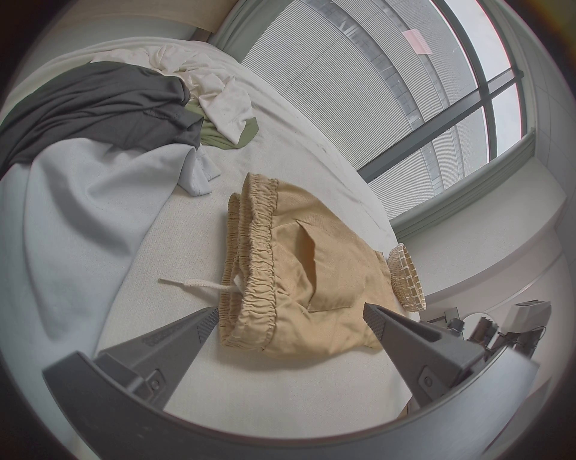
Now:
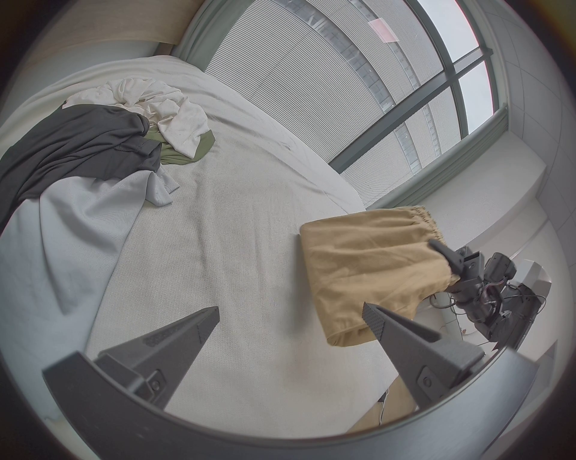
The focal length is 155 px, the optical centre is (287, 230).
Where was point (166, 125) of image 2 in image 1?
[209, 101]
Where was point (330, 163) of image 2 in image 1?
[358, 171]
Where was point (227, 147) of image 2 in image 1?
[271, 139]
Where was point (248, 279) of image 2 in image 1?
hidden
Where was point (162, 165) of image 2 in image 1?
[202, 145]
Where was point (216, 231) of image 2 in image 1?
hidden
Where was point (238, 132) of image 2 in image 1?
[279, 125]
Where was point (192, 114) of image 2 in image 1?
[237, 96]
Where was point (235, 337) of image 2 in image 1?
[282, 372]
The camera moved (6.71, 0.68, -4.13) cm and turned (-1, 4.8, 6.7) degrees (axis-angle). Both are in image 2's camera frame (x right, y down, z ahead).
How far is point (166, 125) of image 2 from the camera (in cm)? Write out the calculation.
In image 1: (209, 101)
Lens distortion: too large to triangulate
Depth ≈ 21.1 cm
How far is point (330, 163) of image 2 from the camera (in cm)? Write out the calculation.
In image 1: (358, 171)
Lens distortion: too large to triangulate
Depth ≈ 141.7 cm
